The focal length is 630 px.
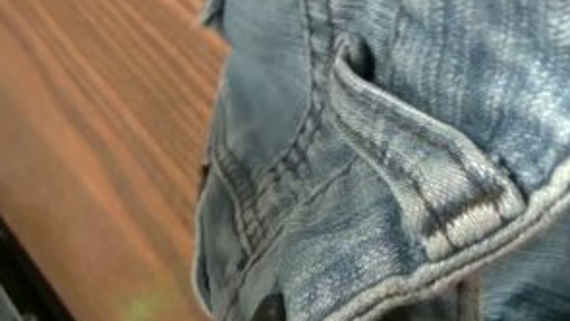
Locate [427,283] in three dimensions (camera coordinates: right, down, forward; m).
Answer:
(0.018, 0.015, 0.079)

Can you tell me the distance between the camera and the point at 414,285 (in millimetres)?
79

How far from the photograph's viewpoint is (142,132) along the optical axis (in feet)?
1.018

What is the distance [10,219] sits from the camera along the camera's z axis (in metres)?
0.423

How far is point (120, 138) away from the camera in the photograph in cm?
32.4

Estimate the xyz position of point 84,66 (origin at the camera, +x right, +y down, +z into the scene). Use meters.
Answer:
(-0.106, -0.050, 0.335)

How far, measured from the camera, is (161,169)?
0.306m

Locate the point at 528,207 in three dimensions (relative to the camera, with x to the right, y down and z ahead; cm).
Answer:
(3.0, 0.6, 7.5)

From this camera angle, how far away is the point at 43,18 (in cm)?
35.6

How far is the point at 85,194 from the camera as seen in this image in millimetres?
355

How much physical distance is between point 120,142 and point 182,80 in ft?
0.202

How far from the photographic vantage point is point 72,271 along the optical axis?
0.380m

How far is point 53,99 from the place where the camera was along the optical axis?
14.25 inches
